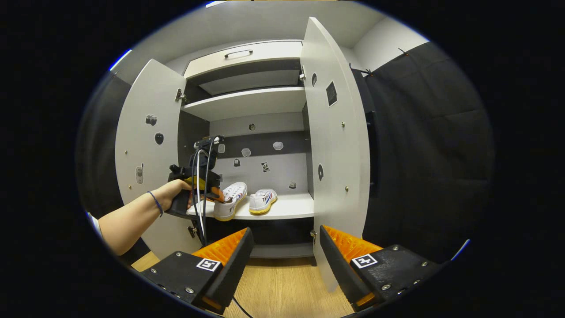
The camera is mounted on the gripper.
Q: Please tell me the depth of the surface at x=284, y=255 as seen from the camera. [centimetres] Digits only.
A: 42.4
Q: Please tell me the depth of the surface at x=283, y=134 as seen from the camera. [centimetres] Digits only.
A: 68.8
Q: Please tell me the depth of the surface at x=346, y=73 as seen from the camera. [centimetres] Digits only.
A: 13.8
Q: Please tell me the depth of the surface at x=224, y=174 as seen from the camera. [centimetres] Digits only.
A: 69.5
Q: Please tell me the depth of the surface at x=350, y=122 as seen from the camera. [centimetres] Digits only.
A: 15.5
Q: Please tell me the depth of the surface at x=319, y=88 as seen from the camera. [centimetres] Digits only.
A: 25.7
